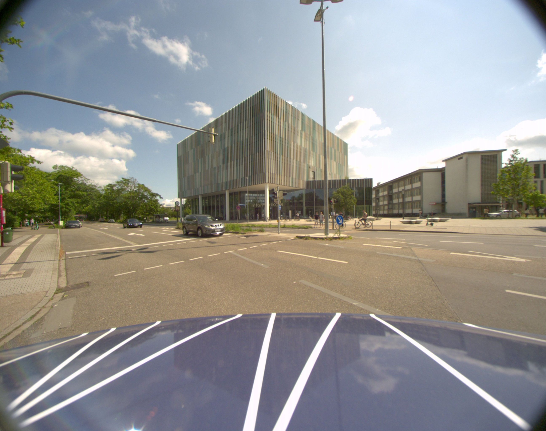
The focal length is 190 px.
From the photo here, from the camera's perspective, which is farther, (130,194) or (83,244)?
(130,194)

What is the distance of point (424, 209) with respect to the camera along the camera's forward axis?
4515 centimetres

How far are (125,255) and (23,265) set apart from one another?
294cm

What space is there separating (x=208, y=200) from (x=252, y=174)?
27.6 m

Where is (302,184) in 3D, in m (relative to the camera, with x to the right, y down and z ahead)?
(7.37, -8.58, 49.52)

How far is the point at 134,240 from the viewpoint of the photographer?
14.8 m

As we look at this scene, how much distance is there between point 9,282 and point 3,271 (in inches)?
64.8

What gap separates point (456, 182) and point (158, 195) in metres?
85.3

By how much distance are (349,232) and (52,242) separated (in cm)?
2172

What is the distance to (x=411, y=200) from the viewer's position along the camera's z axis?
49.7m

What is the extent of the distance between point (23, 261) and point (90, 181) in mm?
63360

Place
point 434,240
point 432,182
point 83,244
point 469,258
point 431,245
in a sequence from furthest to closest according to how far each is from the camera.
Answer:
1. point 432,182
2. point 83,244
3. point 434,240
4. point 431,245
5. point 469,258

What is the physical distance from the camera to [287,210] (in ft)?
169

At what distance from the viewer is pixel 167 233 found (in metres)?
18.5

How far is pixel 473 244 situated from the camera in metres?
9.52

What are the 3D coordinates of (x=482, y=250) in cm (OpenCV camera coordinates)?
(842, 134, 776)

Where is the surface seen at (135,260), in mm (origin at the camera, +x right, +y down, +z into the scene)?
(-5608, 1743, 7764)

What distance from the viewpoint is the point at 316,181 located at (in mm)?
50194

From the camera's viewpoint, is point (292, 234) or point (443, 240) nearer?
point (443, 240)

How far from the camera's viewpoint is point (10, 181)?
5.51 meters

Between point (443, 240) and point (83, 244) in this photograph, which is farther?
point (83, 244)

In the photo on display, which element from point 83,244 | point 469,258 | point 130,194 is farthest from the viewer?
point 130,194

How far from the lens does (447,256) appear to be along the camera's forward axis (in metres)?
6.74
